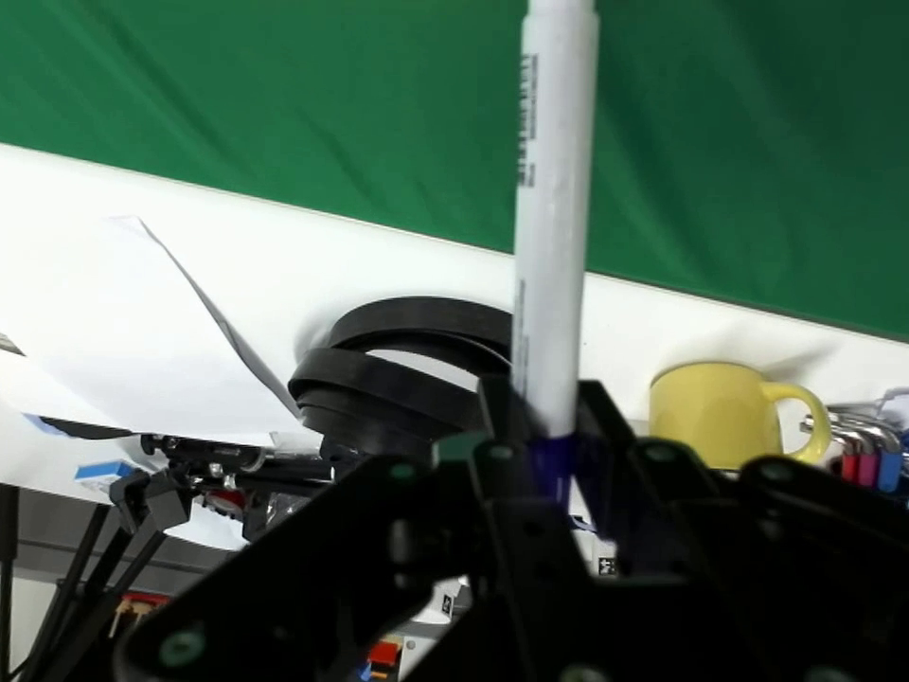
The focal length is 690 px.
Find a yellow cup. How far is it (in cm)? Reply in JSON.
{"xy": [710, 417], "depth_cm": 45.6}
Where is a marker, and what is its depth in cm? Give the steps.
Pixel: (553, 208)
Edges: (515, 248), (584, 251)
Span in the image = √((584 − 515)² + (251 − 248)²) = 69 px
Actual span ≈ 1.4 cm
Distance from the camera = focal length × actual span ÷ span in the image = 690 × 1.4 ÷ 69 = 14.0 cm
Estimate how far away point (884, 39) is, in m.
0.250
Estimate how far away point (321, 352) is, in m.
0.504
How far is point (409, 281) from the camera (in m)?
0.464
